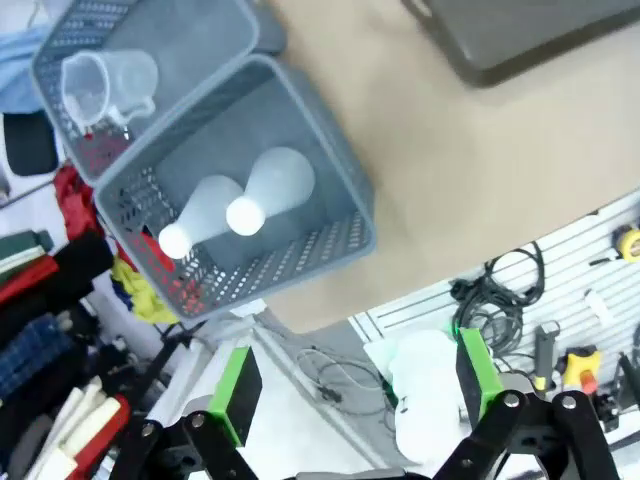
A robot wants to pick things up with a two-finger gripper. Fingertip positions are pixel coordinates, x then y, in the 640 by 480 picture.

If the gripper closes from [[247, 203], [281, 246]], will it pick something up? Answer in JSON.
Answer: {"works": false, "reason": "finger_hits_object"}

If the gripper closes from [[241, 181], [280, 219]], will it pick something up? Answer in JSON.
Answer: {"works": true}

